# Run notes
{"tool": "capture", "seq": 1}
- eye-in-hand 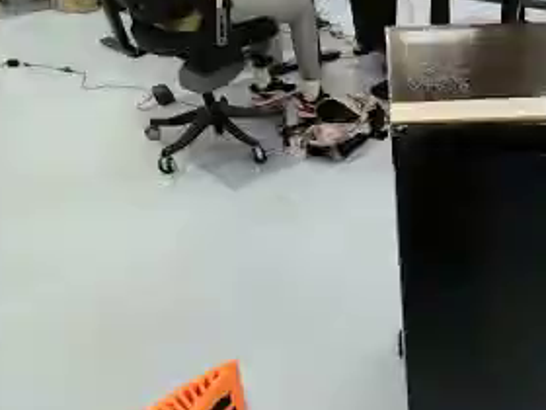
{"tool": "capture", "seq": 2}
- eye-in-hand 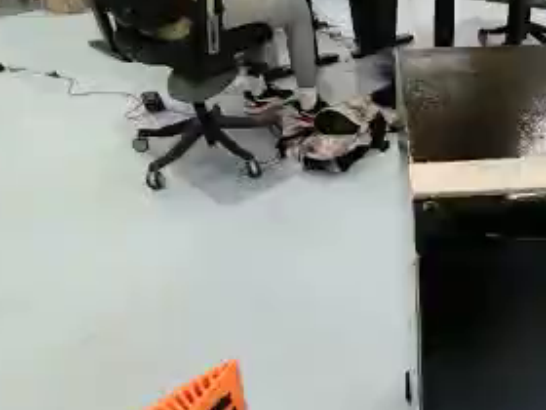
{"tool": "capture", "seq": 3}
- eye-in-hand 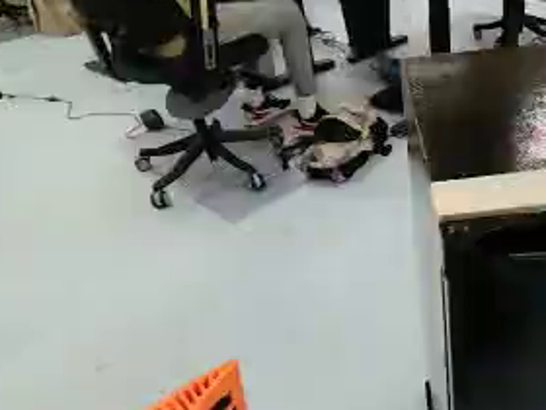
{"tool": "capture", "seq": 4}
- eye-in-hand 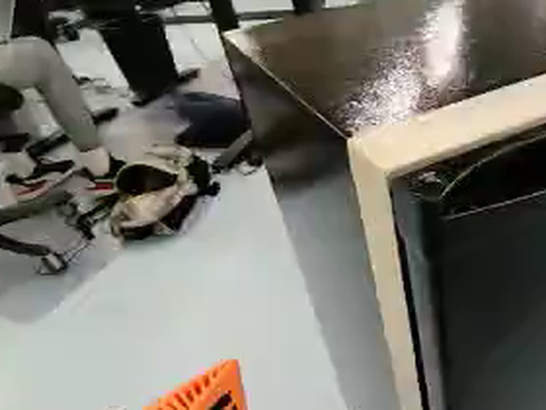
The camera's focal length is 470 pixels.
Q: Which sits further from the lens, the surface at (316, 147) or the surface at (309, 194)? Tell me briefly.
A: I think the surface at (309, 194).
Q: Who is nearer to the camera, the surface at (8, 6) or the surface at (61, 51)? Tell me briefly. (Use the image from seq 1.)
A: The surface at (61, 51) is nearer.
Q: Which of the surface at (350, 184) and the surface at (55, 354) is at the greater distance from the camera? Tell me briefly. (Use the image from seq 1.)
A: The surface at (350, 184) is further away.
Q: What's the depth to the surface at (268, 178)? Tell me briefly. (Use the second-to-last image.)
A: Close to 2.19 m.
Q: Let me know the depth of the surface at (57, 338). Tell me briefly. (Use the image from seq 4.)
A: 1.53 m.
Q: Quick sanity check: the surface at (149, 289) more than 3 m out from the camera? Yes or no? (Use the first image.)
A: no
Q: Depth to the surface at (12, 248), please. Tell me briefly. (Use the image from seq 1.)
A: Roughly 2.02 m from the viewpoint.
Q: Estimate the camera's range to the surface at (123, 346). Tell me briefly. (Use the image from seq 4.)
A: Approximately 1.41 m.
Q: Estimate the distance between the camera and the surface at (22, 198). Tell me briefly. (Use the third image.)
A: Depth: 2.58 m.
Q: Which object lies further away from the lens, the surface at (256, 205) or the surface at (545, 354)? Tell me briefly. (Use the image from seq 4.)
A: The surface at (256, 205) is deeper.
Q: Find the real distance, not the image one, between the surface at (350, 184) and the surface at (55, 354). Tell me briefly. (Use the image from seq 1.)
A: Close to 1.14 m.
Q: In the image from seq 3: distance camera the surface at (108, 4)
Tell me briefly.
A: It's about 1.69 m away.
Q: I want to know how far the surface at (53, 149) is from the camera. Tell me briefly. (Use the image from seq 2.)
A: Approximately 2.75 m.
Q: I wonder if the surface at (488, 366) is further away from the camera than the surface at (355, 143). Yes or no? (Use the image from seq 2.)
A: no
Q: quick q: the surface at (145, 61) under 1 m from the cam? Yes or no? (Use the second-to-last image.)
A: no
